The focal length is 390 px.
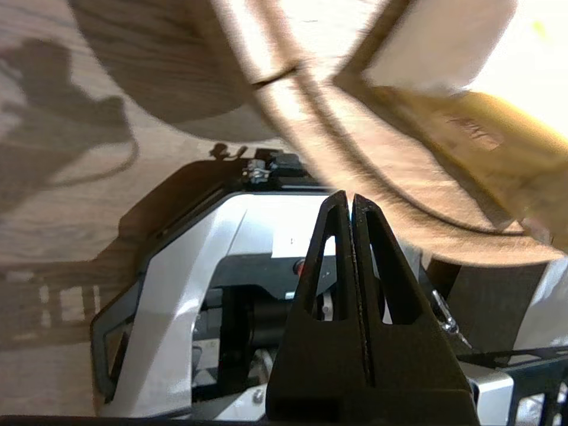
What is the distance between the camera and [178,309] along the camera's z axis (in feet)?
1.89

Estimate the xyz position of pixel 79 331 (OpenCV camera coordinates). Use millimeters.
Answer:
(-428, 250, 847)

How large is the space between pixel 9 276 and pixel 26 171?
0.692 feet

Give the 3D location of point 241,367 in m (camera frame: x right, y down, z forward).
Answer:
(-0.076, 0.279, 0.699)

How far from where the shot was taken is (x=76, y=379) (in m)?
0.88

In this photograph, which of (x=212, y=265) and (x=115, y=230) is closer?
(x=212, y=265)

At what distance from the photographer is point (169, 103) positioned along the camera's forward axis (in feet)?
2.41

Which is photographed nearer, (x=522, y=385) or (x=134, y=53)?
(x=522, y=385)

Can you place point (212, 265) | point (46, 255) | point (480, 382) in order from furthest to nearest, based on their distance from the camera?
point (46, 255) → point (212, 265) → point (480, 382)

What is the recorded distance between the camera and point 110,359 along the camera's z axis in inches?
24.44

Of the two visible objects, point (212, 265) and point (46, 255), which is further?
point (46, 255)

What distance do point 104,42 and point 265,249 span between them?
45.1cm

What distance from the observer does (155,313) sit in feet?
1.89

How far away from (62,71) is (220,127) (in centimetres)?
27.1

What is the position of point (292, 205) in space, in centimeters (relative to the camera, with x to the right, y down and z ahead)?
(1.4, -1.1, 55.7)

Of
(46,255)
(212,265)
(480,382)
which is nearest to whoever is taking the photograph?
(480,382)

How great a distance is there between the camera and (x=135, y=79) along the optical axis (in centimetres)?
70.8

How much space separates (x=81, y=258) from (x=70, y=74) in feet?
1.13

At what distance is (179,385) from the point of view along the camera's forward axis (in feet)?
2.04

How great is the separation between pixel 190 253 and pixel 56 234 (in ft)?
1.20

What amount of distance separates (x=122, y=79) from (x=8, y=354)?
1.969 feet

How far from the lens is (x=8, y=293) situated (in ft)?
2.57

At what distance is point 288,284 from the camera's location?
1.984 ft
